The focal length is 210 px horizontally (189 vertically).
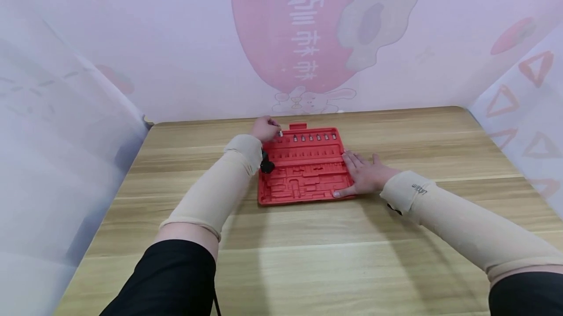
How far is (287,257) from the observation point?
1.379 ft

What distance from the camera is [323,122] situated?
2.167 ft

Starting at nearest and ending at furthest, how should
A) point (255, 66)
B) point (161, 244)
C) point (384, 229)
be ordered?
point (161, 244) < point (384, 229) < point (255, 66)

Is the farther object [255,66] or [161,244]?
[255,66]

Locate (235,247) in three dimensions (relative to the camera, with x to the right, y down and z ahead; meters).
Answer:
(-0.115, 0.205, 0.438)

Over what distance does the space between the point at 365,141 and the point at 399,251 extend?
12.16 inches

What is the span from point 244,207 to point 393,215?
0.334 meters

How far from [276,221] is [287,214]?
0.100 feet

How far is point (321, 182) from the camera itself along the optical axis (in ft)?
1.713

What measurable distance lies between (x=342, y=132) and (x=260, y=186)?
0.293 meters

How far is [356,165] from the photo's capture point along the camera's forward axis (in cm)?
51.1

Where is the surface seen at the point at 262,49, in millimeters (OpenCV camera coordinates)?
(-64, -266, 470)

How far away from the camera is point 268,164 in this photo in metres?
0.485

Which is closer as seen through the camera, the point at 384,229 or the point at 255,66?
the point at 384,229

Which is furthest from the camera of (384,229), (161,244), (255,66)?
(255,66)

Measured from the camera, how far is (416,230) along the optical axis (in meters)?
0.447

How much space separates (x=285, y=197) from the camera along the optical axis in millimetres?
491

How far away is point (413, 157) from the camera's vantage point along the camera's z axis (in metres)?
0.555

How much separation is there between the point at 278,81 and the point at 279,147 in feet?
0.624

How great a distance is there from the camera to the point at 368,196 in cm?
50.0

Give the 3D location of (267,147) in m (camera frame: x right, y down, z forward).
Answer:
(-0.067, -0.035, 0.594)

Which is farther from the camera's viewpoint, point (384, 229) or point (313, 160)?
point (313, 160)

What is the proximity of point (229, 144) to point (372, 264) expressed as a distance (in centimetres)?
38.1
